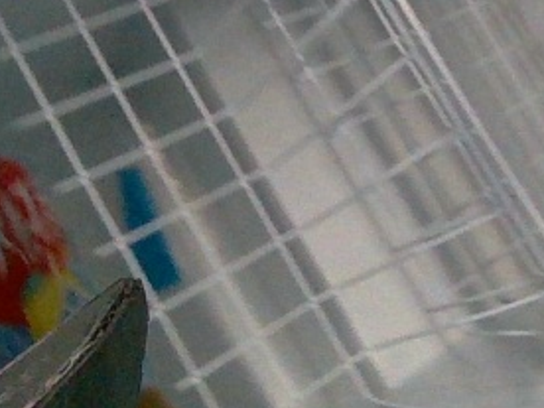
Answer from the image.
The distance from the camera to the spot at <48, 391> is 8.3 cm.
The spot at <456, 308> lies at roughly 54.8 cm from the camera.
Checking the spot at <326, 271> against the spot at <24, 326>, the farther from the camera turns out to be the spot at <326, 271>.
For the spot at <454, 278> versus the spot at <24, 259>, closer to the camera is the spot at <24, 259>.
The spot at <341, 345> is at a depth of 52.1 cm.
The spot at <456, 308> and the spot at <326, 271> sit about 9.6 cm from each other.
